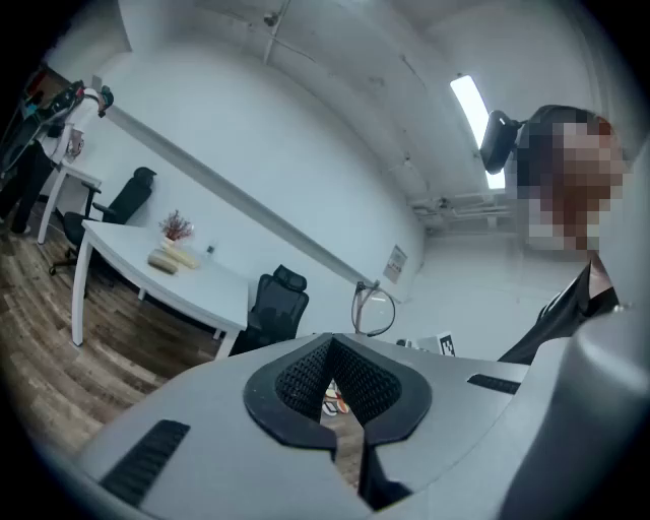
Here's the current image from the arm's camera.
> Depth order question: does the surface at x=437, y=328 come after the surface at x=281, y=195 going away from the camera?
Yes
> Depth of the surface at x=420, y=279 from the viewer? Use metres. Digits only.
2.72
> Going by depth from the camera, is the surface at x=418, y=278 the nearer one relative to the surface at x=318, y=229?
No
> Answer this for the image: the surface at x=326, y=261 closer to the camera than the surface at x=282, y=155?
No
> Any idea how far the surface at x=418, y=278 is from the surface at x=282, y=155? Use metres. Digits only.
3.04
